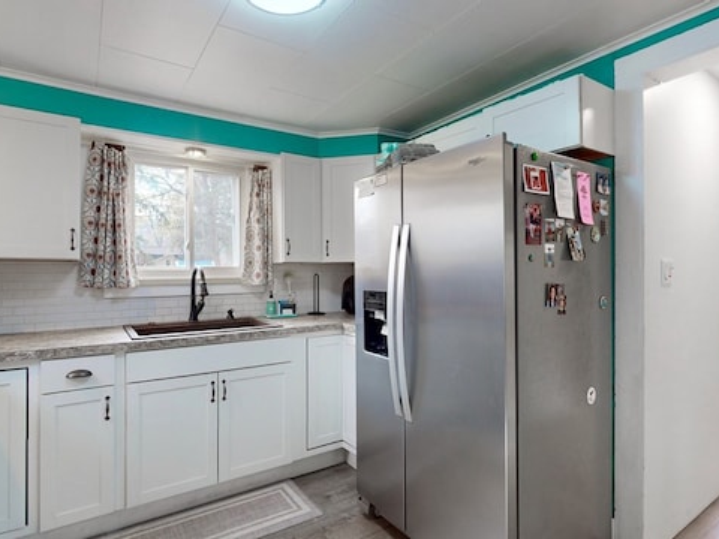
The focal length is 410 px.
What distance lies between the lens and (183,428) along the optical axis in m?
2.09

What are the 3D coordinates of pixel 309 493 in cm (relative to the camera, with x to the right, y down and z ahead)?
(-30, 132, 238)

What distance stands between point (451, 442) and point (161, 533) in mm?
1518

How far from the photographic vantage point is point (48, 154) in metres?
2.06

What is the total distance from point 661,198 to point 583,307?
27.4 inches

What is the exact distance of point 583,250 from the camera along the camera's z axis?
1779 millimetres

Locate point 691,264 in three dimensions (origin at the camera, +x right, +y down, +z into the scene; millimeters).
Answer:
(1657, -26, 2200)

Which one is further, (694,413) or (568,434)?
(694,413)

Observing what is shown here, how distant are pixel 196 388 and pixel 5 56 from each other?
6.32ft

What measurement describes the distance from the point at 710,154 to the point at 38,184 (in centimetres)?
362

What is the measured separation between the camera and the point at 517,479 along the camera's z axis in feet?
4.92

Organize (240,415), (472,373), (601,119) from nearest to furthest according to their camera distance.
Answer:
(472,373), (601,119), (240,415)

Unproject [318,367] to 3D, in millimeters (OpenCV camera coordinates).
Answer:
(-271, 624, 2580)

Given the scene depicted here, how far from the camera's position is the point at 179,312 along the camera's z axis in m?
2.71

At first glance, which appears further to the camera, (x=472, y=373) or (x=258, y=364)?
(x=258, y=364)

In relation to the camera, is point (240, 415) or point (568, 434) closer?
point (568, 434)

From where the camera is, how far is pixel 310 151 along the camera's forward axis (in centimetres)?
313

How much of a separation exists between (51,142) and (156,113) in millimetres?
633

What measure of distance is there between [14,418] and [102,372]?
0.38m

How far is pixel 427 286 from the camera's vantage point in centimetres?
175

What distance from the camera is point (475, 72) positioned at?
2259 millimetres

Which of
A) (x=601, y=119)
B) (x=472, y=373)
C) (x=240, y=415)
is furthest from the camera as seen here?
(x=240, y=415)

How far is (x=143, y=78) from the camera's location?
85.3 inches
